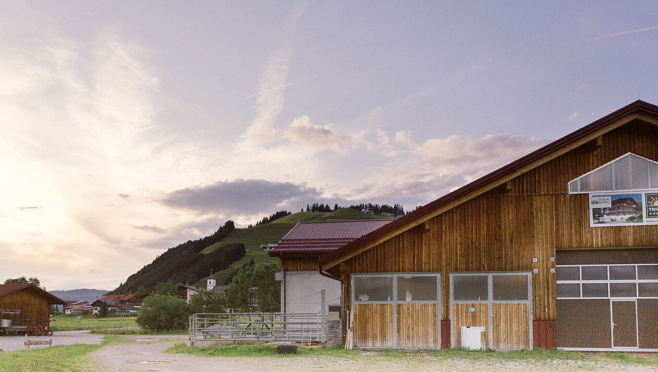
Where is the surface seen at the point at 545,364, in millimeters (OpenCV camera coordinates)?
(5833, 4800, 16188)

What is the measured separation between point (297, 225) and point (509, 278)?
16.0m

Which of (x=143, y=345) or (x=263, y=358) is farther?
(x=143, y=345)

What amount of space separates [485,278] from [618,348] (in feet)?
15.1

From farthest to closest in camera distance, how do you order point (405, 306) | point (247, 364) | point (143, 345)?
point (143, 345)
point (405, 306)
point (247, 364)

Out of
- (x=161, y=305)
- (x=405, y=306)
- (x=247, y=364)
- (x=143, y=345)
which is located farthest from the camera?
(x=161, y=305)

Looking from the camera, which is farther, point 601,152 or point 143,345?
point 143,345

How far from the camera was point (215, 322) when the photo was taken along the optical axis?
2550cm

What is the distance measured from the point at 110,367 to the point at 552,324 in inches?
531

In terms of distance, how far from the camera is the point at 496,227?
19.9 meters

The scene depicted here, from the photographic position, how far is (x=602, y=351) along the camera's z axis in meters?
19.1

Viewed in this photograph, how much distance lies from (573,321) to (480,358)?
4038 millimetres

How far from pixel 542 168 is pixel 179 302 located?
3351 cm

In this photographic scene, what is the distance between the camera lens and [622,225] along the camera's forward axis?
759 inches

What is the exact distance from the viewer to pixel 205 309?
46.8 m

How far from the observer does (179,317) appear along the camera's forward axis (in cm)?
4506

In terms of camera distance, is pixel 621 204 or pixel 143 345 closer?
pixel 621 204

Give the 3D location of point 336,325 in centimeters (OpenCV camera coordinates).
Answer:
(26, 485, 2097)

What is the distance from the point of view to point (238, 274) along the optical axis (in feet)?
187

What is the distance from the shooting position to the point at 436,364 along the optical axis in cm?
1633

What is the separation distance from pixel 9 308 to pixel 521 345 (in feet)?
126

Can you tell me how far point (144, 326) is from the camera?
4528 cm

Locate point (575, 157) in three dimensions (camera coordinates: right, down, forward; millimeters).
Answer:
(8068, -918, 19656)
